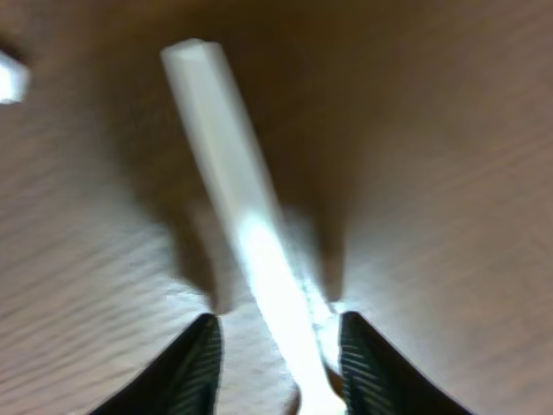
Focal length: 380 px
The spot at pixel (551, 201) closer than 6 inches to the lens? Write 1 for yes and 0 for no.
1

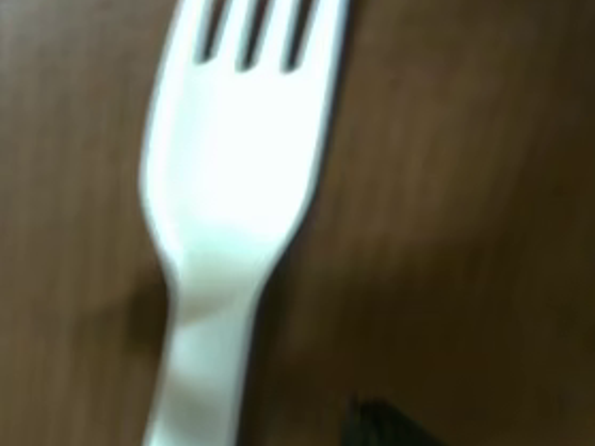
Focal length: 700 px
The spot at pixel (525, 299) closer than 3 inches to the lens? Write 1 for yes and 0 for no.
0

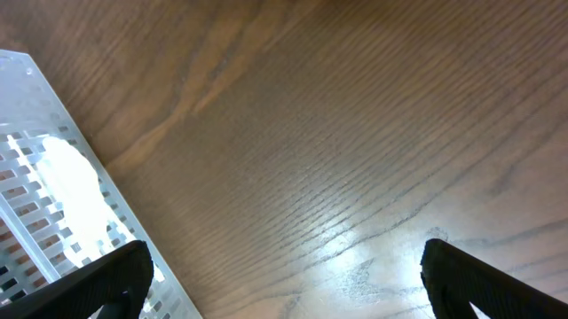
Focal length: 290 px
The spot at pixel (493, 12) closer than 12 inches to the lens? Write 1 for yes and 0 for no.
1

